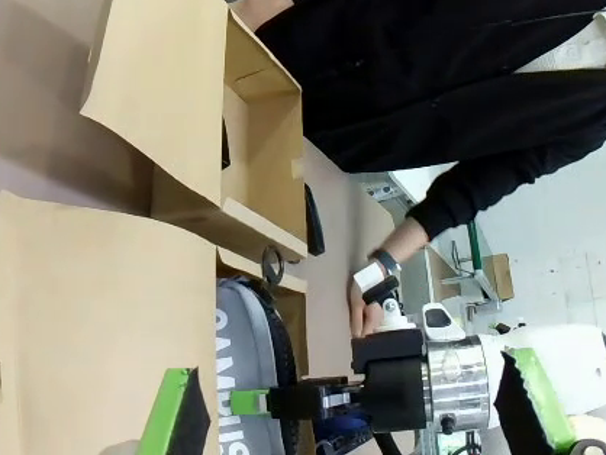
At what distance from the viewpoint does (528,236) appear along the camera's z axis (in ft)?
10.613

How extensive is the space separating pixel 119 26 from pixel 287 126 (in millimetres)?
343

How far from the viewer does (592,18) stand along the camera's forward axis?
67.0 centimetres

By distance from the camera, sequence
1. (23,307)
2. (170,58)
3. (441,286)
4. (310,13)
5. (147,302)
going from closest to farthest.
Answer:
(23,307) < (147,302) < (170,58) < (310,13) < (441,286)

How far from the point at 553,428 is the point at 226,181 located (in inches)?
22.04

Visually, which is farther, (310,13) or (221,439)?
(310,13)

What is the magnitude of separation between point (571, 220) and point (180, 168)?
3292 millimetres

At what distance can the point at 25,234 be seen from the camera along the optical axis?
304mm

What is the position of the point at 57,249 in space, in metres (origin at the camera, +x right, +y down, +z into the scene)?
(-0.159, 0.014, 0.316)

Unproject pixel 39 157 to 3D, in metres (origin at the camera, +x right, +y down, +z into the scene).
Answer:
(-0.211, -0.057, 0.384)

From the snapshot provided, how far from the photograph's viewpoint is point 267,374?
0.485 metres

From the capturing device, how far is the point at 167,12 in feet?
1.355

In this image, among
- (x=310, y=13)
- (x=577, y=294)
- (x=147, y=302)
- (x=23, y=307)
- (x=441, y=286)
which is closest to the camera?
(x=23, y=307)

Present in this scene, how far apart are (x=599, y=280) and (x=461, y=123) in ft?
8.765

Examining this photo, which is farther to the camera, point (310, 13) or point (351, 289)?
point (351, 289)

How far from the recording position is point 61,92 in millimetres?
414

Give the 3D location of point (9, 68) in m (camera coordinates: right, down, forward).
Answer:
(-0.235, -0.127, 0.362)

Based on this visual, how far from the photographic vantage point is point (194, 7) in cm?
46.4

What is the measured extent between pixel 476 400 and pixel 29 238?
0.365 m

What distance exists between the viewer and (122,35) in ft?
1.136

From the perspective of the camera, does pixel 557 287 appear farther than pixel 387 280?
Yes

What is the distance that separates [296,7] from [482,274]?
1.683m

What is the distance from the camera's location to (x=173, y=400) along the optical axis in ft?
0.384
